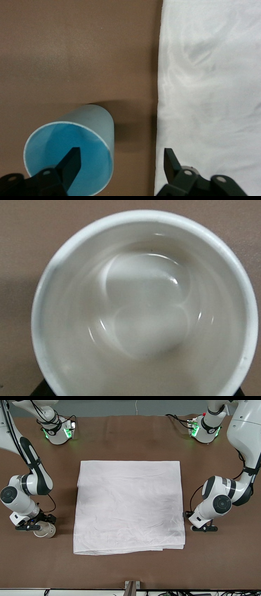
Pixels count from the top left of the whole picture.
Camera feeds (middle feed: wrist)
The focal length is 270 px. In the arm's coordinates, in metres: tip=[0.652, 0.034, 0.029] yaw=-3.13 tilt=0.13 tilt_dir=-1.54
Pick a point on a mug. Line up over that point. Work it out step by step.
Mug: pixel (143, 324)
Going straight down, the gripper lands at: (140, 374)
Error right in the picture ≈ 0.001 m
Error up in the picture ≈ 0.026 m
Picture right, in the arm's axes = (cos(yaw), sin(yaw)) = (cos(-3.13), sin(-3.13)) = (-1.000, -0.012)
Picture up, in the arm's axes = (-sin(yaw), cos(yaw)) = (0.012, -1.000)
Move = error right × picture right + error up × picture up = 0.001 × (-1.000, -0.012) + 0.026 × (0.012, -1.000) = (-0.001, -0.026) m
New position = tip + move = (0.652, 0.034) + (-0.001, -0.026) = (0.651, 0.008) m
Length of the move = √((-0.001)² + (-0.026)²) = 0.026 m
Lined up before the move (within 0.02 m)? 0.026 ≥ 0.02, so no
